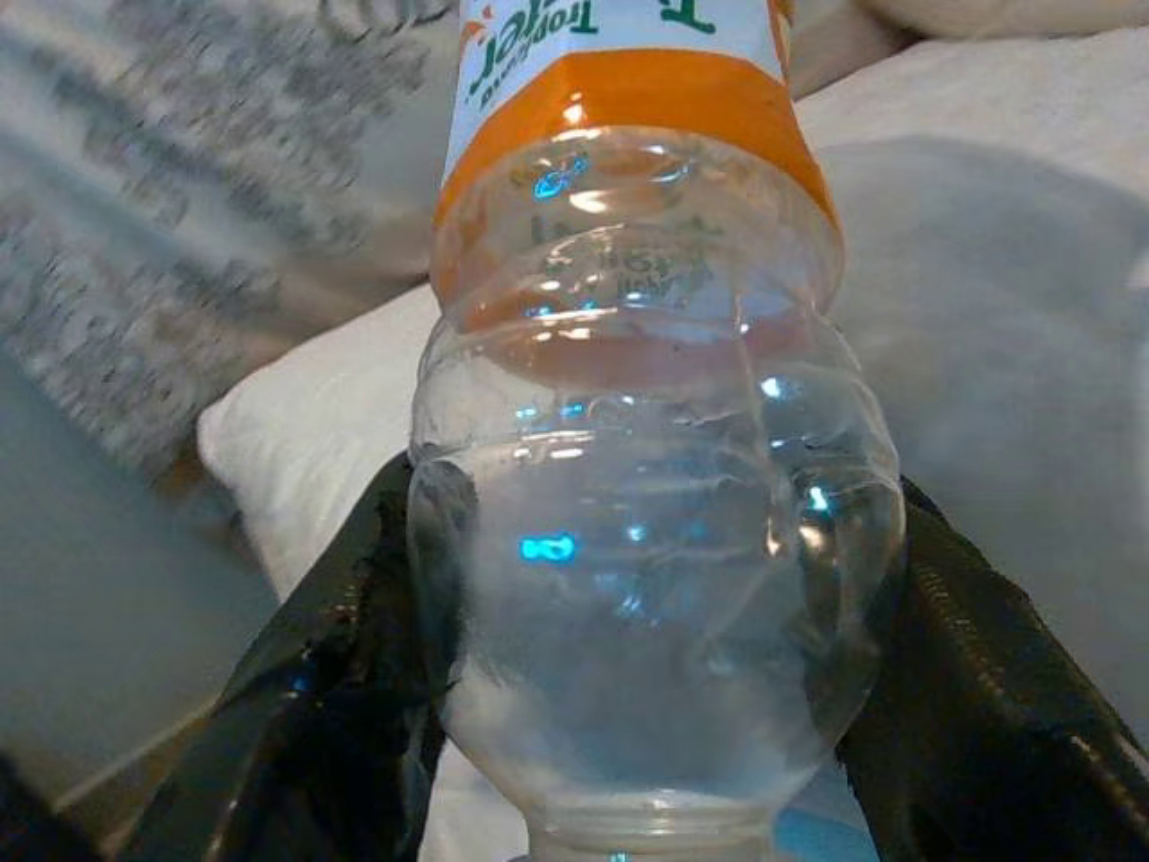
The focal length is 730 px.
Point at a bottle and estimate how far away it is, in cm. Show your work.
Location: (668, 250)
Edges: (413, 431), (885, 431)
Apparent span = 885 - 413 = 472 px
Actual span ≈ 5.1 cm
Depth = focal length * actual span / apparent span = 730 * 5.1 / 472 = 7.9 cm
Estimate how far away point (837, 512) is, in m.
0.070
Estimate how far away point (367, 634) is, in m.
0.068
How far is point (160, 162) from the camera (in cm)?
72.9
